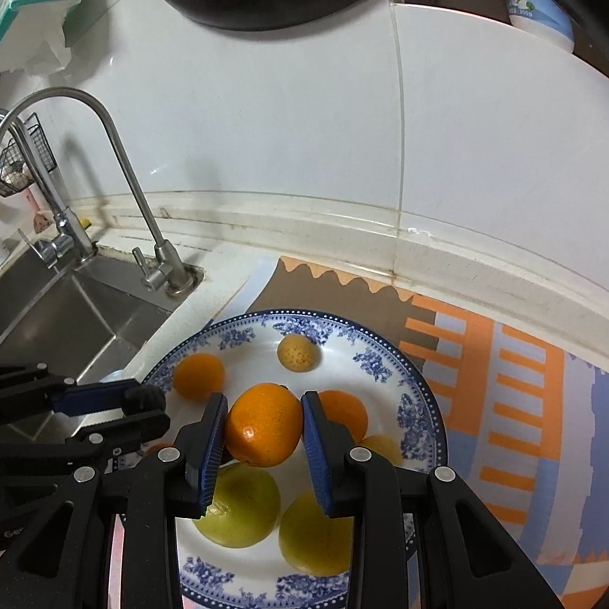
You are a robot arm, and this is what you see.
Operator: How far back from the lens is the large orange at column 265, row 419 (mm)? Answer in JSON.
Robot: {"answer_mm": 103}
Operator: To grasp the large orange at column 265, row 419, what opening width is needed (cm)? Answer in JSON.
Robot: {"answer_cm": 3.0}
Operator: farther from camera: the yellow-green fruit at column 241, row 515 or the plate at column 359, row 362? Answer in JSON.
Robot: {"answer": "plate"}
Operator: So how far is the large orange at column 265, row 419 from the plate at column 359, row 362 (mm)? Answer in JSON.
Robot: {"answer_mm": 110}
